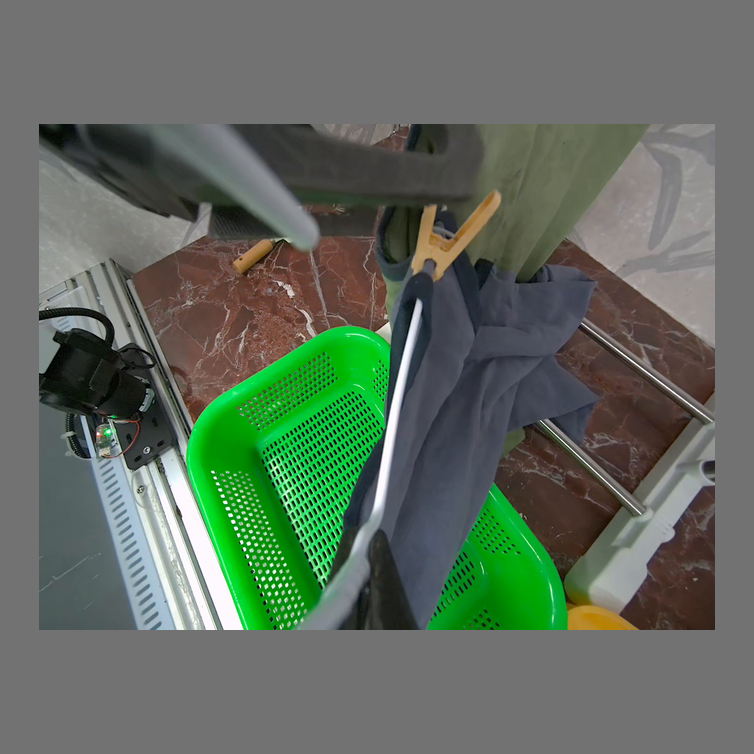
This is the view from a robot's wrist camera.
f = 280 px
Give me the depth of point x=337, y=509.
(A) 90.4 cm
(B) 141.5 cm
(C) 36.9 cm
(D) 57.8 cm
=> C
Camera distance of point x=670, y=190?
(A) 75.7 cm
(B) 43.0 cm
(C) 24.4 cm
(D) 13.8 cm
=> B
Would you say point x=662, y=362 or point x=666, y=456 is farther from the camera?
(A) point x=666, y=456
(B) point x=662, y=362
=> B
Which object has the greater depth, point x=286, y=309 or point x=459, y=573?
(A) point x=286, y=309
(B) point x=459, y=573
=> A
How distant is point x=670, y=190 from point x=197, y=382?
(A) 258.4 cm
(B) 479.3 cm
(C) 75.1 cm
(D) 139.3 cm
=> C
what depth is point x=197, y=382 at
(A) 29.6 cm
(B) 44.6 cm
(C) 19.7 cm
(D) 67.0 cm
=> B
